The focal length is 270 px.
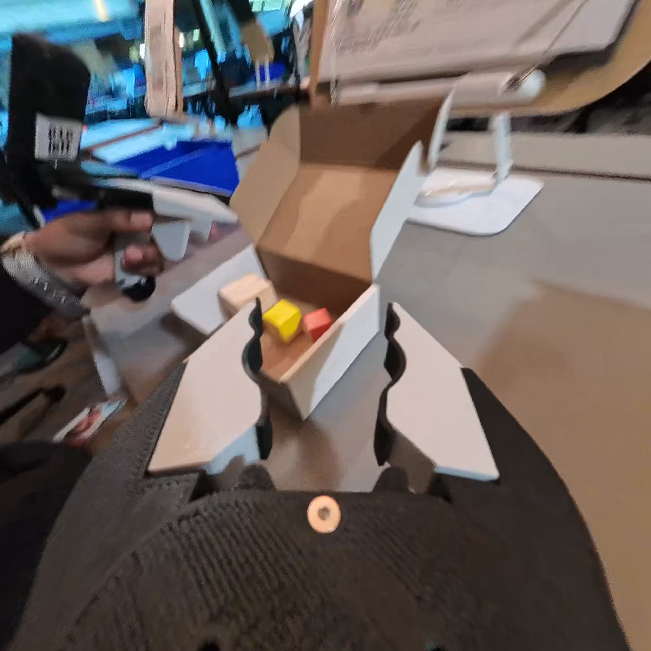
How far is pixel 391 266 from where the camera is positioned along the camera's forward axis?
0.32 meters

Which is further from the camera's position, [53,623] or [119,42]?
[119,42]

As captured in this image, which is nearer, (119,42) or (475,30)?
(475,30)

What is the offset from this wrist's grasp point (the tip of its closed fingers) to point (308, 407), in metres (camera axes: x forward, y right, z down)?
(0.043, -0.012, 0.073)

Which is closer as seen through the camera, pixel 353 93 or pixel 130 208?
pixel 130 208

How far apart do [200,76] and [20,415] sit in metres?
5.32

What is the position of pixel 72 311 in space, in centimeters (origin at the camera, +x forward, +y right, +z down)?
(27.5, -25.5, -1.4)

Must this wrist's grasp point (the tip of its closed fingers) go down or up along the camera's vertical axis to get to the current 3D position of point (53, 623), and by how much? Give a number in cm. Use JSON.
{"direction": "down", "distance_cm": 5.9}

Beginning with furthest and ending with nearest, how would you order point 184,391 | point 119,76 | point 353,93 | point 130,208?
point 119,76 → point 353,93 → point 130,208 → point 184,391

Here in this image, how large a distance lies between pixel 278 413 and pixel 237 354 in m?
0.13

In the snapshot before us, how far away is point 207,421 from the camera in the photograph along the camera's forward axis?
71mm

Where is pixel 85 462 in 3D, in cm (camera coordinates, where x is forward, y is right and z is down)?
(25.4, -22.3, 12.8)

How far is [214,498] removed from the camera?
0.05 m

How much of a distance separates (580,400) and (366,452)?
14.5cm

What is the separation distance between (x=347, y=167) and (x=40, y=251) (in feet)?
0.93

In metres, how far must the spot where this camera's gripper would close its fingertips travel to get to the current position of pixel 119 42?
7.23

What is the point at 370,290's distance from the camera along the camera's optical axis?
211 millimetres

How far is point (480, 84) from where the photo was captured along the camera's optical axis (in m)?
0.23

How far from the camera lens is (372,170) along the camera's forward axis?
0.814 feet

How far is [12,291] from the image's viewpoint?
9.43 inches

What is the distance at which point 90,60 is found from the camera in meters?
4.31

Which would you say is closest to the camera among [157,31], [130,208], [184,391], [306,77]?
[184,391]

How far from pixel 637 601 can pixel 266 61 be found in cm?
318.3

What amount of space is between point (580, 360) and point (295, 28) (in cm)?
250.9

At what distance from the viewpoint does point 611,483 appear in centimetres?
14.8

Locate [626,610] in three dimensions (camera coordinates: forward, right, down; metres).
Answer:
(0.118, 0.129, 0.123)

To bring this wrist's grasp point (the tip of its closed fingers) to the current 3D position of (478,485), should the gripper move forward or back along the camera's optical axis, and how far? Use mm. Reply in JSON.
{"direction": "back", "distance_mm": 94}
